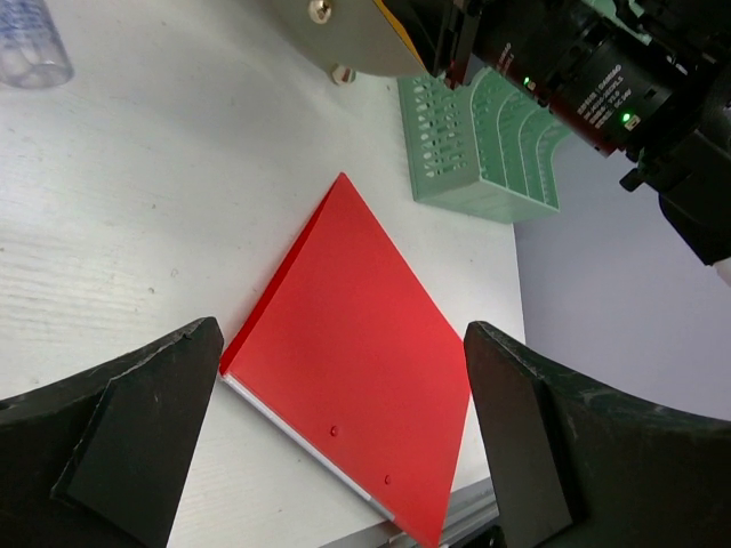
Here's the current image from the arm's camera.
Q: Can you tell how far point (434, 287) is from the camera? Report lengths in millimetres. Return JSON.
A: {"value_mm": 562}
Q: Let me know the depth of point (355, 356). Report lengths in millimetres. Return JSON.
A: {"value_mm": 411}
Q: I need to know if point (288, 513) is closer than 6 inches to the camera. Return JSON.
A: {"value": false}
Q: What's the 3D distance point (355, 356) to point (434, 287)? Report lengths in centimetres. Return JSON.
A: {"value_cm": 19.0}
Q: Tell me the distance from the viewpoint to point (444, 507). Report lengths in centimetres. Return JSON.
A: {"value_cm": 47.3}
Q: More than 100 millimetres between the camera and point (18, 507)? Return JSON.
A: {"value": false}
